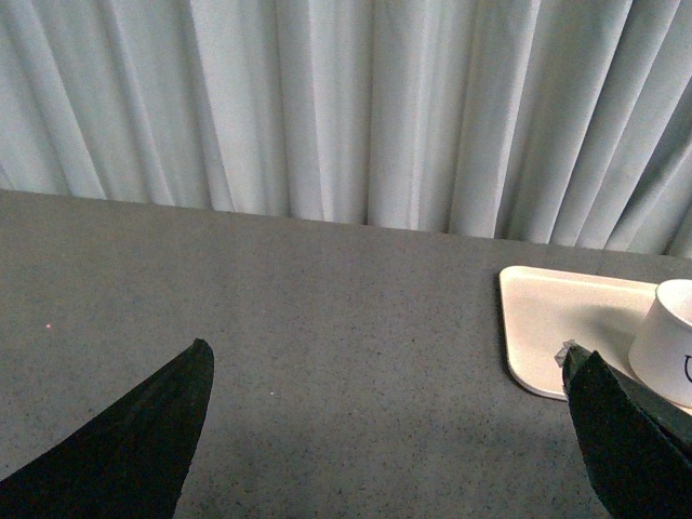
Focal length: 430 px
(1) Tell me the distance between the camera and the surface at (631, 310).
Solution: Close to 20.4 inches.
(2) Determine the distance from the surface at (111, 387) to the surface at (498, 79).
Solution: About 21.9 inches, straight-line.
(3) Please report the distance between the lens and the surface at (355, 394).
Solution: 15.7 inches from the camera.
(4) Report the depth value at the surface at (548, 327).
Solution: 19.2 inches, roughly.
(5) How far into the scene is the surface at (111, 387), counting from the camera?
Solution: Approximately 15.6 inches.
